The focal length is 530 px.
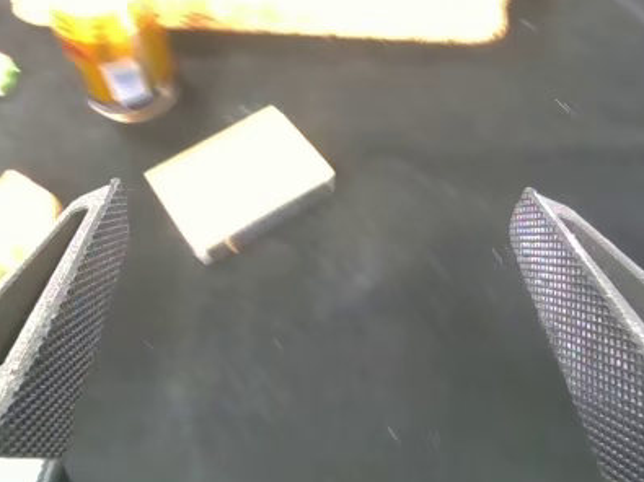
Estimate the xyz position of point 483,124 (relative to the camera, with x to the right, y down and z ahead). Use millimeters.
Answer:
(107, -78, 362)

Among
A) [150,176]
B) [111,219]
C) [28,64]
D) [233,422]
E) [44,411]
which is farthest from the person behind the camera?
[28,64]

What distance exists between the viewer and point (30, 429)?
79mm

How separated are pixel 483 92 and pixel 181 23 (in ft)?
0.77

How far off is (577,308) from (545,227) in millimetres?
21

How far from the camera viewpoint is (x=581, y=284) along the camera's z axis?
0.10 metres

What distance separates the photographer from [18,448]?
2.94 inches

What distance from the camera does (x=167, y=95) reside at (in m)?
0.37

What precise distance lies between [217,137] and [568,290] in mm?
256

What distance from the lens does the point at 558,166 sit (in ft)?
1.12

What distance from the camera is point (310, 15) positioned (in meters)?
0.39

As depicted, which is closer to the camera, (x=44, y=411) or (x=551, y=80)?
(x=44, y=411)

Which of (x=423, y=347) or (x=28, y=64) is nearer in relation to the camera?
(x=423, y=347)

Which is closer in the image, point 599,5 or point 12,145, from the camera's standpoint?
point 12,145

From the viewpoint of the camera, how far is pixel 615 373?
93 millimetres

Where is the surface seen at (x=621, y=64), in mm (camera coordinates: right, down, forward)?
(211, -125, 387)

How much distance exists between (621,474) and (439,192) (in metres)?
0.25

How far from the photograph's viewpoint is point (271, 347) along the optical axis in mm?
286

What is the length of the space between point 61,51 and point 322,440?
35.3 centimetres

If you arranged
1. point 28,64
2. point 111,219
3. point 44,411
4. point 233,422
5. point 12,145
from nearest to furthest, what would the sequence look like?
1. point 44,411
2. point 111,219
3. point 233,422
4. point 12,145
5. point 28,64

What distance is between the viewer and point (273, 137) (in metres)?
0.32

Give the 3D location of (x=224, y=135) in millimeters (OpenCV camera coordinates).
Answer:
(-61, -66, 325)

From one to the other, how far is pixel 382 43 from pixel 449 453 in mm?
290
